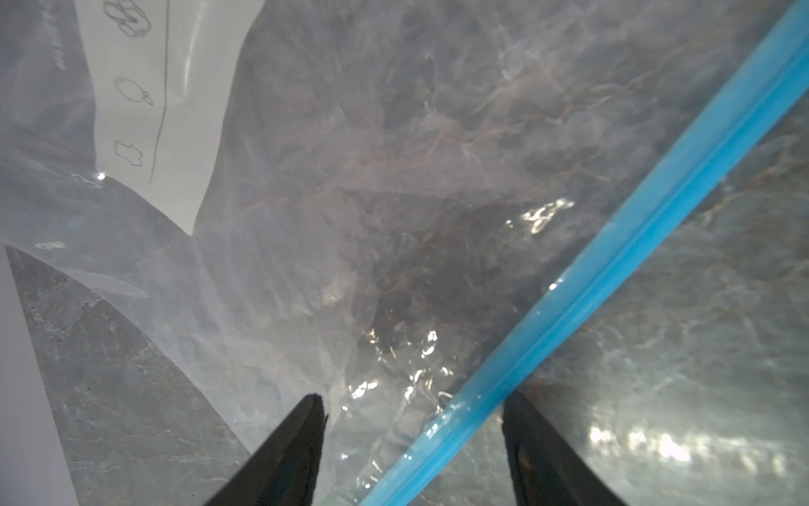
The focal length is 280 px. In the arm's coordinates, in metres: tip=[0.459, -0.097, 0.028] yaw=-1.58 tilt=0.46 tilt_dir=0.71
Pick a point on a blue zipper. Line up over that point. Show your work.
Blue zipper: pixel (612, 271)
Going straight down, the gripper lands at: (419, 387)
Gap right in the picture ≈ 0.058 m
Gap up in the picture ≈ 0.046 m
Picture right, in the arm's axes = (cos(yaw), sin(yaw)) = (cos(-1.58), sin(-1.58)) = (-0.009, -1.000)
Picture up, in the arm's axes = (-sin(yaw), cos(yaw)) = (1.000, -0.009)
Move = gap right * picture right + gap up * picture up = 0.058 * (-0.009, -1.000) + 0.046 * (1.000, -0.009) = (0.045, -0.058) m
New position = tip + move = (0.459, -0.097) + (0.045, -0.058) = (0.504, -0.155) m
Distance to move = sqrt(0.045^2 + (-0.058)^2) = 0.073 m
Lined up to begin with (within 0.02 m)? 0.073 >= 0.02, so no
